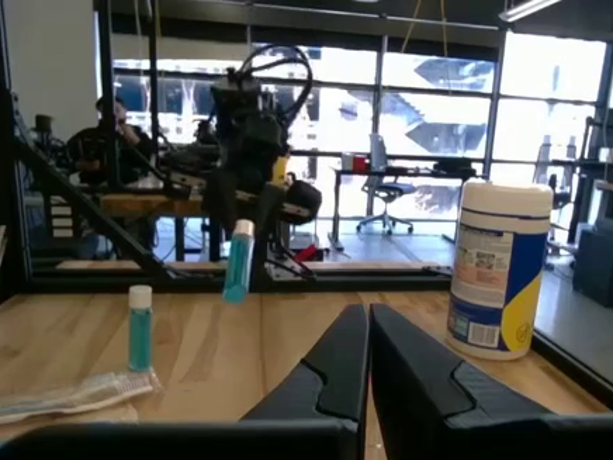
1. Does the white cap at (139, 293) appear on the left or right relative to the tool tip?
left
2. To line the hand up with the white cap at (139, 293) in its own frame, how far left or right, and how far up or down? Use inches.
left by 8.3 inches, down by 6.1 inches
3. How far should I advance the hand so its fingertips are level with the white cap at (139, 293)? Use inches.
13.2 inches
